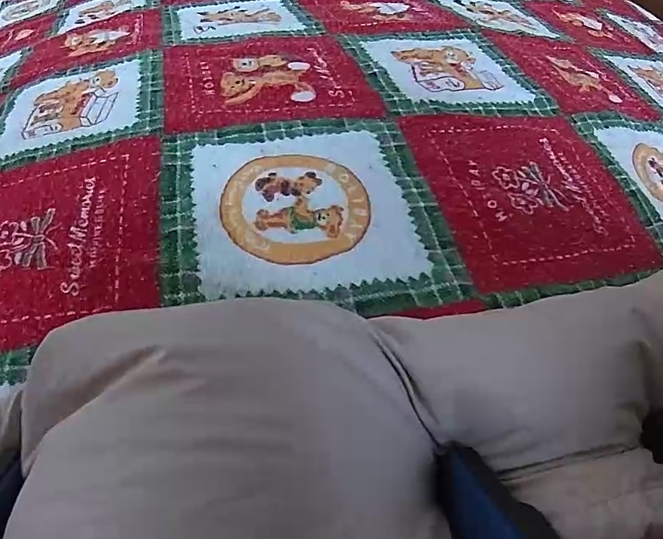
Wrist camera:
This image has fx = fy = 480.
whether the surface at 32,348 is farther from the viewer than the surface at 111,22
No
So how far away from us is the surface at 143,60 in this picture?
Around 22.7 cm.
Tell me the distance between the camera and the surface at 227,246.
It's roughly 14.6 cm from the lens.
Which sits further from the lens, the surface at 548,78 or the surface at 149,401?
the surface at 548,78
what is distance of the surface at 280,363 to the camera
Looks like 8.2 cm.
